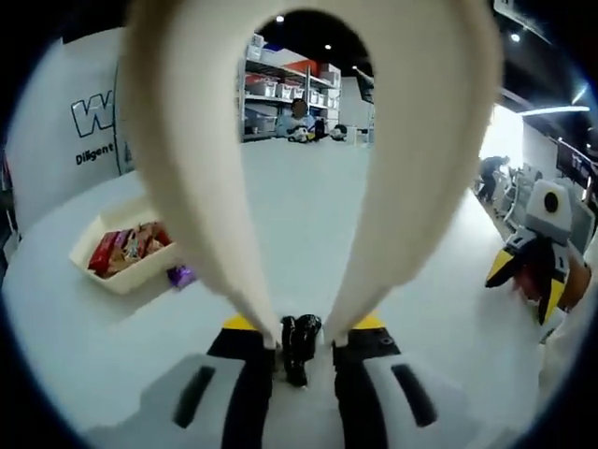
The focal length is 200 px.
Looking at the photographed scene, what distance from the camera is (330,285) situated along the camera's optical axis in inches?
6.55

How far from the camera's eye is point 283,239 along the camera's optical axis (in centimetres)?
22.4

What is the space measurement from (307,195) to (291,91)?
10.080ft

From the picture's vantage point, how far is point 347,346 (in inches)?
2.65

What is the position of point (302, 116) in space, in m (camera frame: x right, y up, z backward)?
(-0.013, 1.343, -2.200)

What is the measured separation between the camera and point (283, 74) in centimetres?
259.3

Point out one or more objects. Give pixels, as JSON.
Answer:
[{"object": "snack-filled container", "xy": [120, 253]}]

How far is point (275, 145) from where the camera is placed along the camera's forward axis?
3.128 feet

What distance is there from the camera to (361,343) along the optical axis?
0.07m

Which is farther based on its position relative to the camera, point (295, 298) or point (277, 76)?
point (277, 76)

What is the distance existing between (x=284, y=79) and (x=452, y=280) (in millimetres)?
3864

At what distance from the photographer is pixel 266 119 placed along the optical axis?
103.39 inches

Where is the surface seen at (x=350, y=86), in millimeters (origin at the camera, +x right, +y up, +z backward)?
(1215, 3527, -4053)

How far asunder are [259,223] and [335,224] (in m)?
0.10

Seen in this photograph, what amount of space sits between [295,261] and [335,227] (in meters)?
0.09

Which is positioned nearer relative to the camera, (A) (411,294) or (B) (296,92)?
(A) (411,294)

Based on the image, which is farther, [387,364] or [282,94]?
[282,94]

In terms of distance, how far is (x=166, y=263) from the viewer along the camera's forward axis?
0.15m
